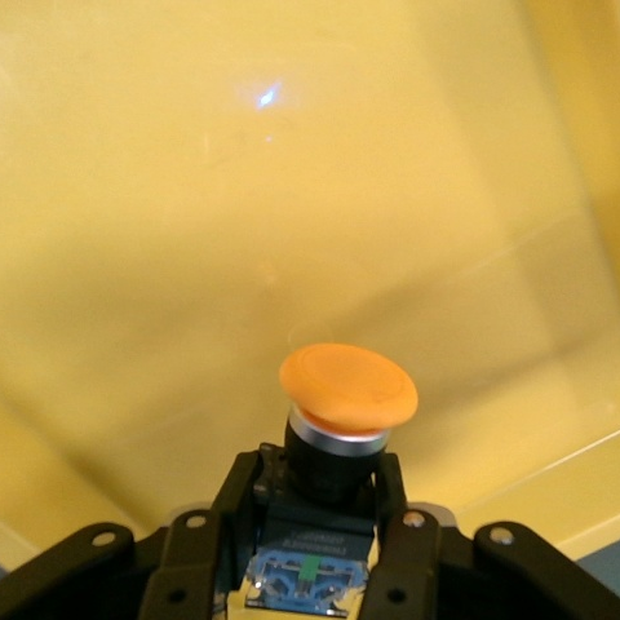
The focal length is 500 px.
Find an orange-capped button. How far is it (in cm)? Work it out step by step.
Position in the image: (351, 390)
Opposite edges: (283, 388), (415, 388)
Span in the image = 415 − 283 = 132 px
Actual span ≈ 3.7 cm
Distance from the camera = focal length × actual span ÷ span in the image = 500 × 3.7 ÷ 132 = 14.0 cm
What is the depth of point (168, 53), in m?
0.140
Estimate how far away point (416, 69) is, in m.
0.150
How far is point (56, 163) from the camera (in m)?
0.149
